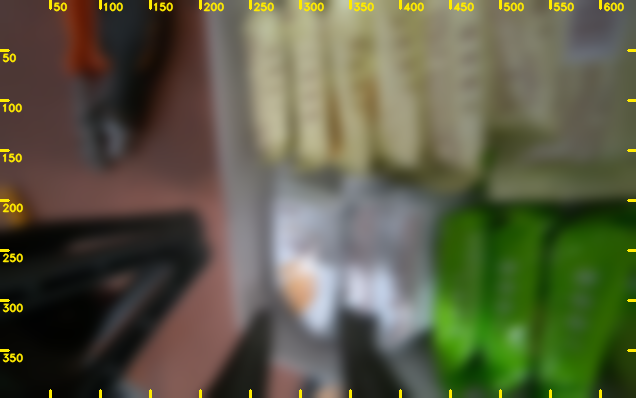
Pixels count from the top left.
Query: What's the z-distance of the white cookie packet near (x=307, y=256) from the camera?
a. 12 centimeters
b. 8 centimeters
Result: a
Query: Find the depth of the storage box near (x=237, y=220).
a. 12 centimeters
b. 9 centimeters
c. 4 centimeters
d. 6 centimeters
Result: a
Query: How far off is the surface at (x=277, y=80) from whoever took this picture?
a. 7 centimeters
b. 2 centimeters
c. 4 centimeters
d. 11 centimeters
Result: d
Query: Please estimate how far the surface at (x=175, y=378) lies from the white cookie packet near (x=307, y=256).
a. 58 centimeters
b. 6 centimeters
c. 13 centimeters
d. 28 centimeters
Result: d
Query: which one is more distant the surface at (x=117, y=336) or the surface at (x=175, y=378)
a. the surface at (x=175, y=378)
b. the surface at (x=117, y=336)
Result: a
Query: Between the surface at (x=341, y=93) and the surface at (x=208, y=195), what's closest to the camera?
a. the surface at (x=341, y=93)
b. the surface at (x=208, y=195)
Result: a
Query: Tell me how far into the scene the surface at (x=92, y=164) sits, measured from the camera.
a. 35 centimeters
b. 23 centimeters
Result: b
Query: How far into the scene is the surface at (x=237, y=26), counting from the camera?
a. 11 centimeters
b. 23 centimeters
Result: a
